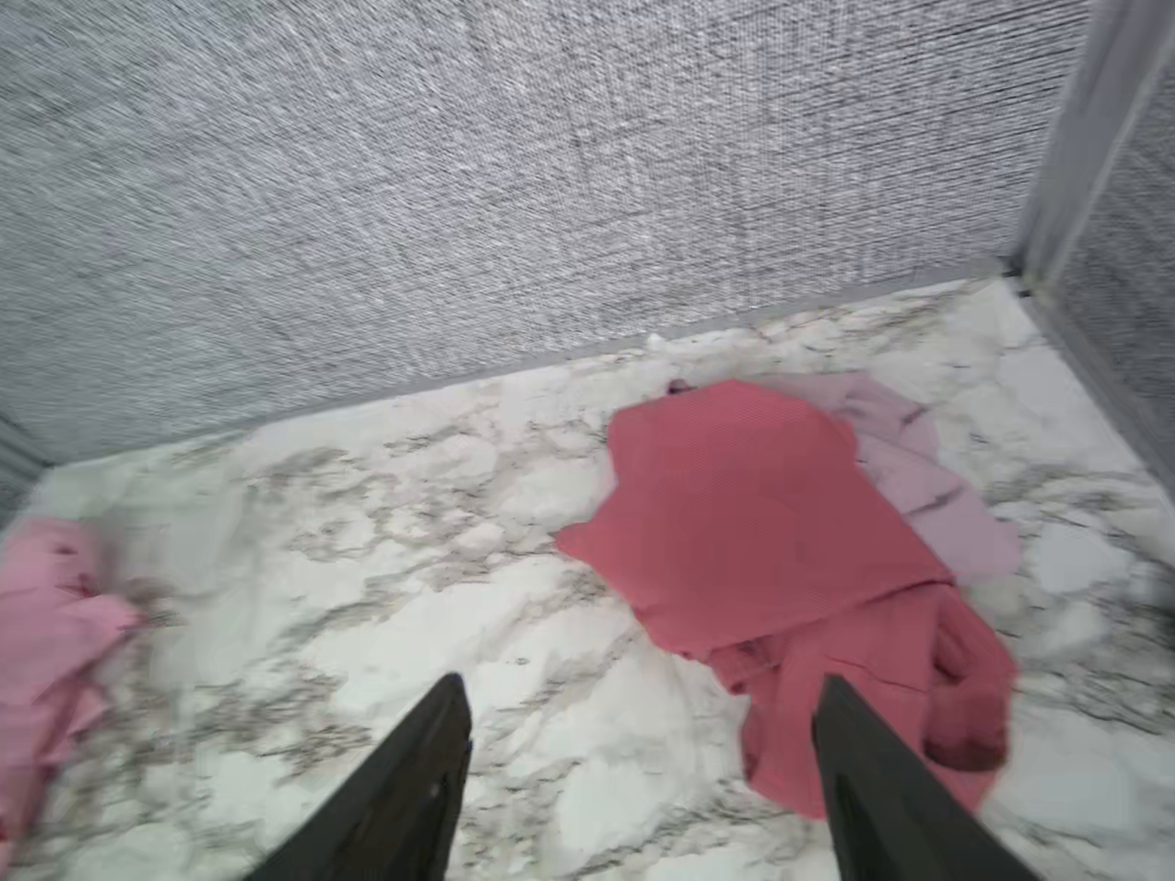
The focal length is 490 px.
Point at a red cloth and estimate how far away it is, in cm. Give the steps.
Position in the image: (770, 570)
Endpoints: (716, 674), (904, 521)
Span in the image = √((904 - 716)² + (674 - 521)²) = 242 px
Physical span ≈ 13.2 cm
Depth = focal length · physical span / span in the image = 490 · 13.2 / 242 = 26.7 cm
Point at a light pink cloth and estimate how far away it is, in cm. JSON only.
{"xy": [976, 545], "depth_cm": 32.8}
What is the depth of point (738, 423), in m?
0.283
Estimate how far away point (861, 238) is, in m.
0.485
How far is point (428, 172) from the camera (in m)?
0.426
